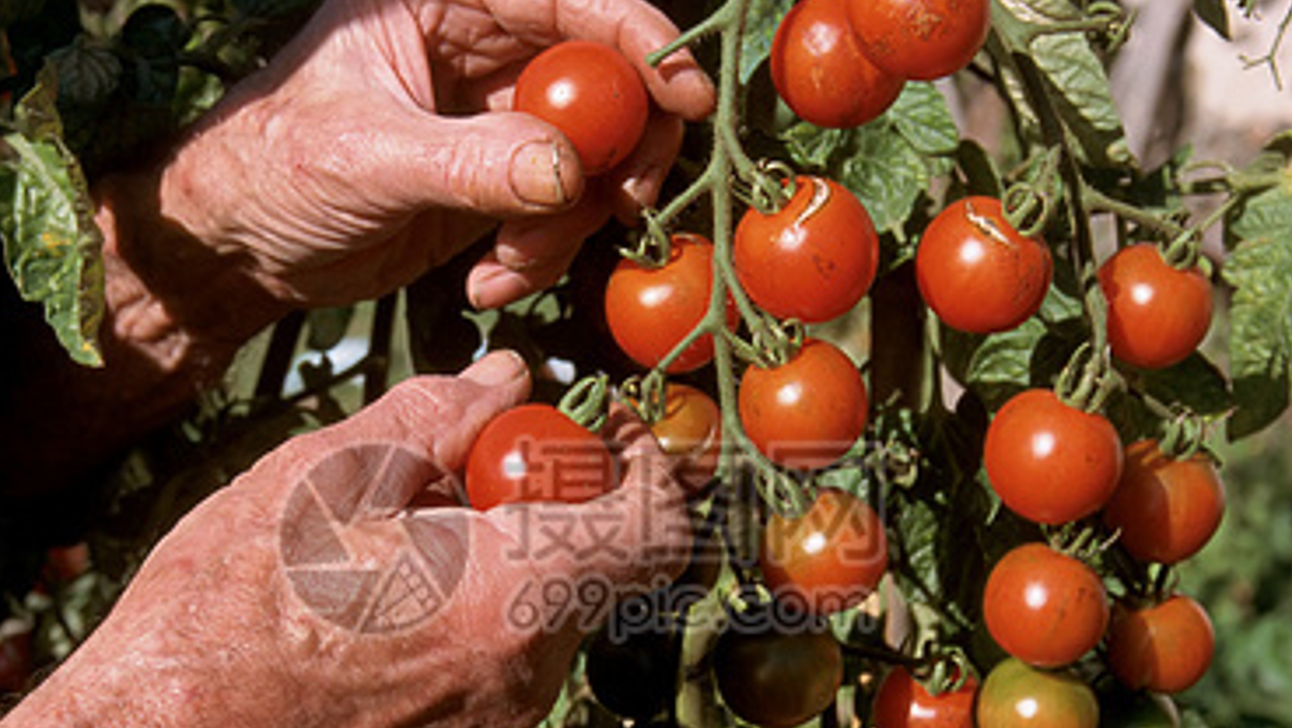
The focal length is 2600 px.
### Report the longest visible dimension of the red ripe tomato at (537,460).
2.9 centimetres

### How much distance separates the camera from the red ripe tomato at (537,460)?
53.2 centimetres

